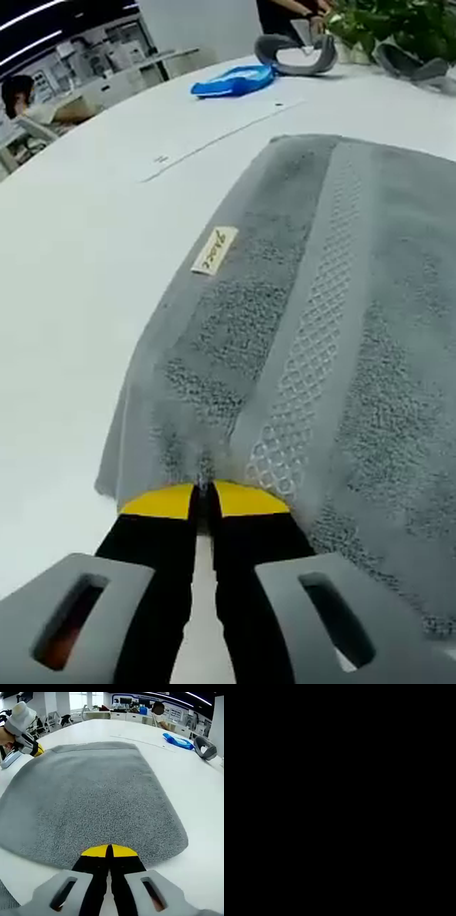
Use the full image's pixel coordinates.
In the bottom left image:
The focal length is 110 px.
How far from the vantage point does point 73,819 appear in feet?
0.443

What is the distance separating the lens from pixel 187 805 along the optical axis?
0.173 metres

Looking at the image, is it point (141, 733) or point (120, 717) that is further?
point (120, 717)

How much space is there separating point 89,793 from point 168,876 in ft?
0.552

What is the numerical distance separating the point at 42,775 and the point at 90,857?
202 mm

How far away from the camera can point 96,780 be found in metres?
0.183

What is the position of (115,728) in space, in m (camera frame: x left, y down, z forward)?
(-0.024, -0.453, 0.520)

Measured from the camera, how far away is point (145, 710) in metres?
2.129

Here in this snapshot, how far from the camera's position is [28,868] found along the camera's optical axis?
0.092m

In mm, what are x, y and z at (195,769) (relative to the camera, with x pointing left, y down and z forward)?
(-296, -113, 272)

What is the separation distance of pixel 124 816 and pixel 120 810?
0.036 ft

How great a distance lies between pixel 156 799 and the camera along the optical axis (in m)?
0.158

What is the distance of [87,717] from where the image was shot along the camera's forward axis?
2.294 metres

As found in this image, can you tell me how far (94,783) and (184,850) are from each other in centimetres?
18.2

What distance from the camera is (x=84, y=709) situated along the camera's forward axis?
1.870 m

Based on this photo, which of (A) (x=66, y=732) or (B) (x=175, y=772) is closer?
(B) (x=175, y=772)

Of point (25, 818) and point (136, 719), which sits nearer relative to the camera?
point (25, 818)
